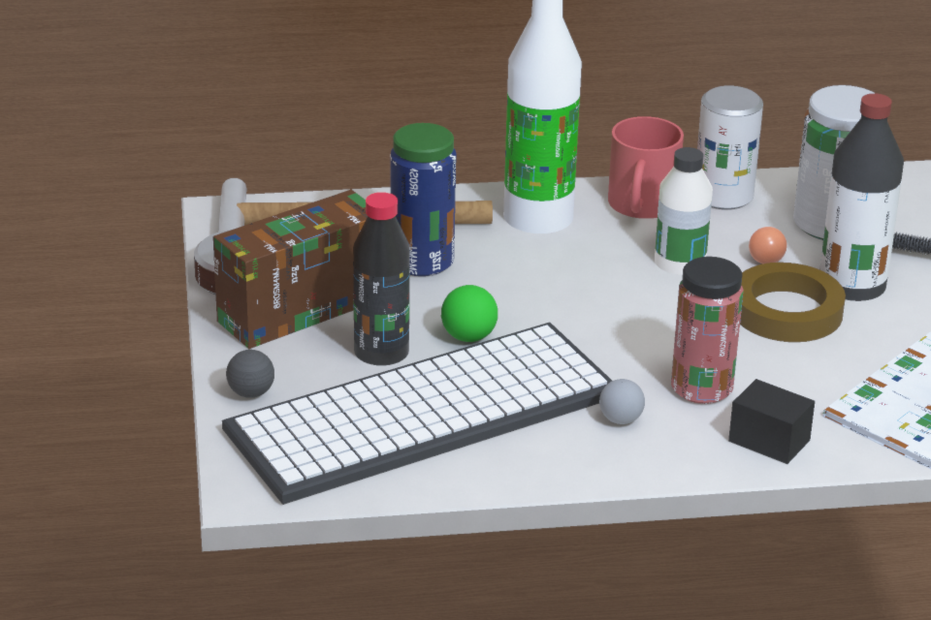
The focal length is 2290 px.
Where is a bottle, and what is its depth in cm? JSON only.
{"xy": [863, 203], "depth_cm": 228.5}
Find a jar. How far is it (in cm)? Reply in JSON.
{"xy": [426, 194], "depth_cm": 231.1}
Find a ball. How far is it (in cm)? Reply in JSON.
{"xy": [469, 313], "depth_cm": 223.4}
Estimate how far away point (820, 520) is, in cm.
313.5
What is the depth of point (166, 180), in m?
3.885
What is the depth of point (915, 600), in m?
2.997
